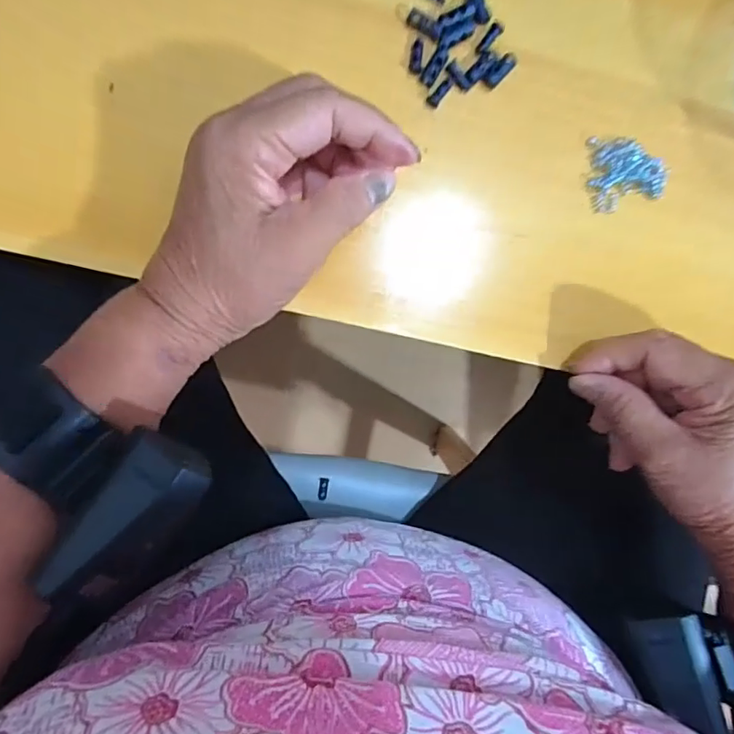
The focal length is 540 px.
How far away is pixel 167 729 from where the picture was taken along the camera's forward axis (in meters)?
0.16

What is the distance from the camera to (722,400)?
24.8 cm

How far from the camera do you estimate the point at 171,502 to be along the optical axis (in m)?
0.20

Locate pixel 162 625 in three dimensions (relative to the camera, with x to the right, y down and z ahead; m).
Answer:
(-0.097, 0.122, 0.254)

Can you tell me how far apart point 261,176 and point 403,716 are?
0.20 meters

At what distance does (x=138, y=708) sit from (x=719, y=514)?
25.8 cm

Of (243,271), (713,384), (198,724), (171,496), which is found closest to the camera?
(198,724)

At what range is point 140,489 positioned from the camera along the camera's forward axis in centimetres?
19.7

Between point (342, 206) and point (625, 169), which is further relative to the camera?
point (625, 169)

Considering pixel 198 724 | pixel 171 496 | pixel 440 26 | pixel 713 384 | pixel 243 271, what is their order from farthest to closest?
1. pixel 440 26
2. pixel 713 384
3. pixel 243 271
4. pixel 171 496
5. pixel 198 724

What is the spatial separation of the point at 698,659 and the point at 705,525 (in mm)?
69

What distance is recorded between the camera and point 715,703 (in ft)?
0.88

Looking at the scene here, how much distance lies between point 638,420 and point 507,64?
0.20 metres

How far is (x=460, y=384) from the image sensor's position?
2.618ft

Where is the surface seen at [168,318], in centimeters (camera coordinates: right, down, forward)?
(-8.3, -2.0, 22.5)

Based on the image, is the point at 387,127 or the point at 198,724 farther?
the point at 387,127

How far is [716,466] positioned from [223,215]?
0.25 m

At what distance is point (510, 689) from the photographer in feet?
0.66

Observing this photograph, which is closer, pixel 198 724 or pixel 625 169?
pixel 198 724

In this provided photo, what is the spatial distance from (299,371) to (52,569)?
0.57 metres

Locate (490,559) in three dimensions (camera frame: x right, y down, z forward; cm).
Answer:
(7.1, 11.2, 31.2)

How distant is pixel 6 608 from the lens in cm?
20.7

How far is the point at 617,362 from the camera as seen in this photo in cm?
28.2
